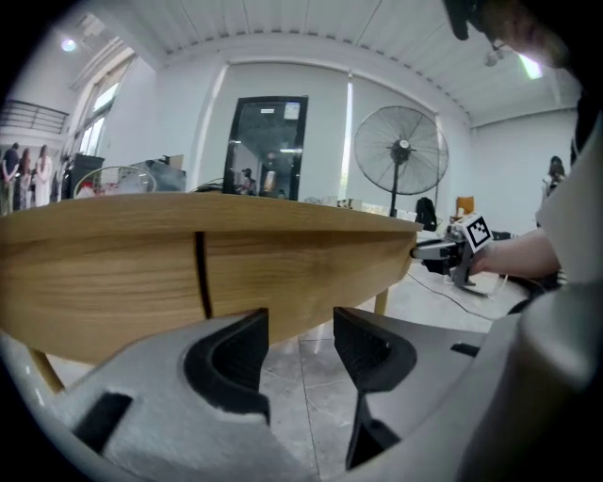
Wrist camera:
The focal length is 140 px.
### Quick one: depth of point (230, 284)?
3.4in

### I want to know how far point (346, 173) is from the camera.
63.9in

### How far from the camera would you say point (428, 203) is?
67.2in

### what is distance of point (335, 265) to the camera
5.4in

